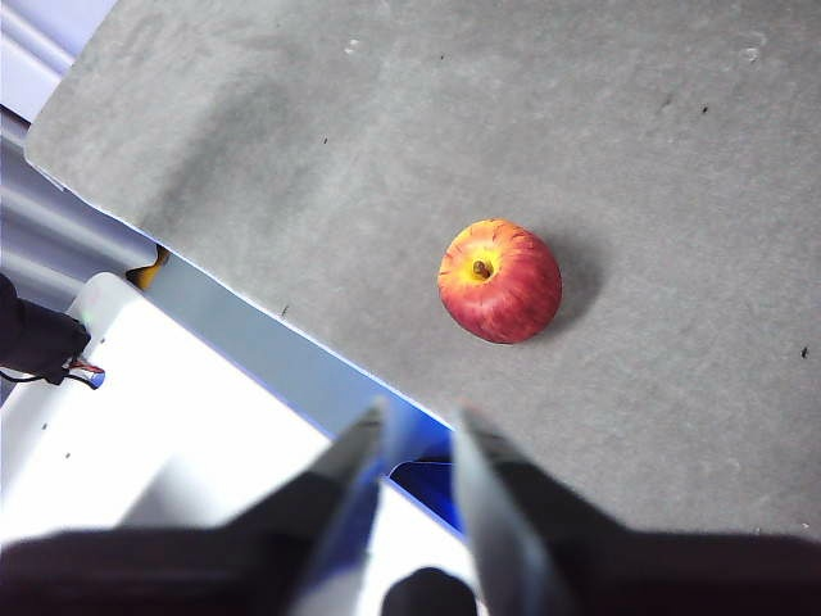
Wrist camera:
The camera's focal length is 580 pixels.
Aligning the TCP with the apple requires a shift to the right.
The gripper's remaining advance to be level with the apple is 0.189m.
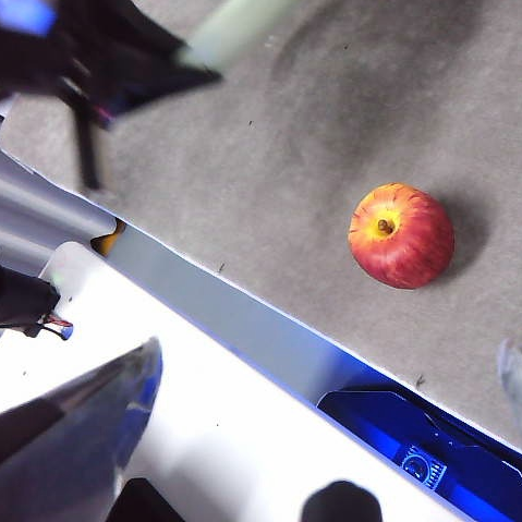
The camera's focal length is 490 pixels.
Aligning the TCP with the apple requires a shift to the right.
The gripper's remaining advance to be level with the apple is 0.188m.
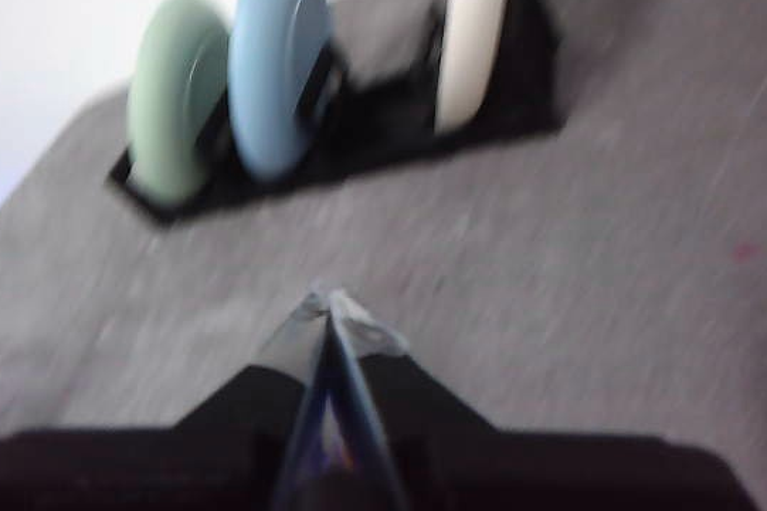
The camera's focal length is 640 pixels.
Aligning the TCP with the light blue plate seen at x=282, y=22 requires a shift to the left.
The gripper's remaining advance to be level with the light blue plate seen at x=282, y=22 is 0.342m.
